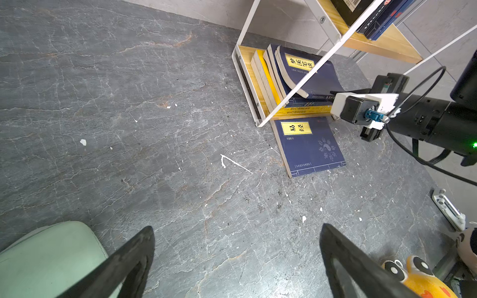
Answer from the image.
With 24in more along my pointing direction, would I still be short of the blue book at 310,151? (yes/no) no
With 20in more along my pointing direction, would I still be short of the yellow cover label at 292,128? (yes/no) no
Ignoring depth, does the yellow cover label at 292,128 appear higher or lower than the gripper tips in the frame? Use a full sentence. In the frame, the yellow cover label at 292,128 appears higher than the gripper tips.
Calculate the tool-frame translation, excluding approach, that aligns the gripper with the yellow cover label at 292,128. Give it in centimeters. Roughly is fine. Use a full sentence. To line the gripper up with the yellow cover label at 292,128 in its own frame, it should move 13cm right and 6cm down.
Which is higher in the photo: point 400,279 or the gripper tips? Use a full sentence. In the photo, the gripper tips appear higher than point 400,279.
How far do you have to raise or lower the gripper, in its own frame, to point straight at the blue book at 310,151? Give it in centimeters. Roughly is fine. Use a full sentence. For the arm to point straight at the blue book at 310,151, its up/down shift in gripper coordinates is 11cm down.
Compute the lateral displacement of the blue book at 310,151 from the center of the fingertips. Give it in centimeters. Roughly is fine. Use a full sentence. The side offset from the fingertips to the blue book at 310,151 works out to 17cm right.
